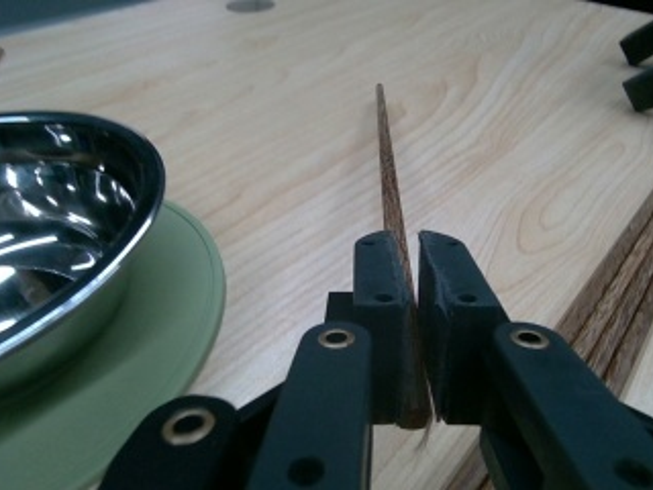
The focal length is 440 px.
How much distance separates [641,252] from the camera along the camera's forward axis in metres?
0.187

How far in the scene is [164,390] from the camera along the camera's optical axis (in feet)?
0.494

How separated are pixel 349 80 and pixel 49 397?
267mm

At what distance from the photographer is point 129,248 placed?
0.130m

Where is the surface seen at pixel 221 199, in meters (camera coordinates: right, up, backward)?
(-0.052, 0.023, -0.228)

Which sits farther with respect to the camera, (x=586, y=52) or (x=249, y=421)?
(x=586, y=52)

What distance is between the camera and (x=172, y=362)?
0.518ft

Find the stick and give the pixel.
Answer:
[390, 184]

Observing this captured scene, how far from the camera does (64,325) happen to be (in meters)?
0.139

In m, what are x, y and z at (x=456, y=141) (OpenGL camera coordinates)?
(0.078, 0.062, -0.260)

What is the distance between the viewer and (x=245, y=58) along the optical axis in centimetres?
36.1

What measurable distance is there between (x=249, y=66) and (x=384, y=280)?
30.7 centimetres

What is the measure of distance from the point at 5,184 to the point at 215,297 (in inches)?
3.86

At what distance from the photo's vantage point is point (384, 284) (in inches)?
3.32

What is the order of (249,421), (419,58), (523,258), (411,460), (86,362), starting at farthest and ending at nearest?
1. (419,58)
2. (523,258)
3. (86,362)
4. (411,460)
5. (249,421)

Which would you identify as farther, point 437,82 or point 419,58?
point 419,58

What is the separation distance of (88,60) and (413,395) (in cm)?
38.8

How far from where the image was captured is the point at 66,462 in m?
0.136
